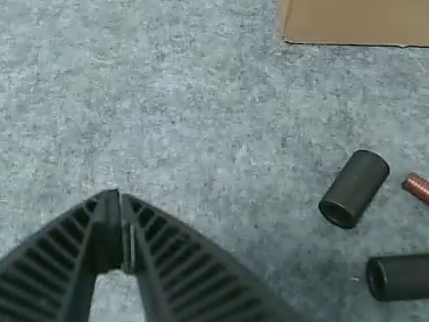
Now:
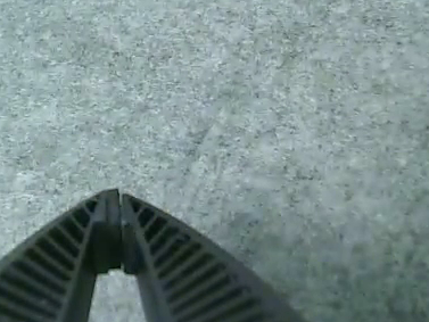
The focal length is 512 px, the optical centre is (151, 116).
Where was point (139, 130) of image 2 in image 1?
out of view
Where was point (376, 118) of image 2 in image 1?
[166, 187]
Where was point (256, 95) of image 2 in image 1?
[69, 191]
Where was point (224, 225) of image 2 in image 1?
hidden
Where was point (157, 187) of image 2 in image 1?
out of view
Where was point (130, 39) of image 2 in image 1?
out of view
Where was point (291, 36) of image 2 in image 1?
[90, 135]
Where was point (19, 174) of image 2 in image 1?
out of view
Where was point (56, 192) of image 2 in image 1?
out of view
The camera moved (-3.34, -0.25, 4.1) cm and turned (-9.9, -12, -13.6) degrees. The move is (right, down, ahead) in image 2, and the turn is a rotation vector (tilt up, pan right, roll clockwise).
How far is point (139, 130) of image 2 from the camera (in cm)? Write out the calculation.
Same point in image 1: out of view, so can't triangulate
Depth ≈ 21.2 cm
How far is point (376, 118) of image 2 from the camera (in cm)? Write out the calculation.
Same point in image 1: (166, 187)
Lens distortion: small
Corrected for the turn = (166, 187) rotated by (9.9, 12, 13.6) degrees = (267, 114)
Parallax in x = 267 - 376 = -109 px
Pixels from centre = 267 - 151 = 116 px
Depth = (focal length × move right - pixels from centre × move ahead) / parallax = (512 × (-3.34) - 116 × 4.1) / (-109) = (-1710.08 - 475.6) / (-109) = -2185.68 / (-109) = 20.1 cm
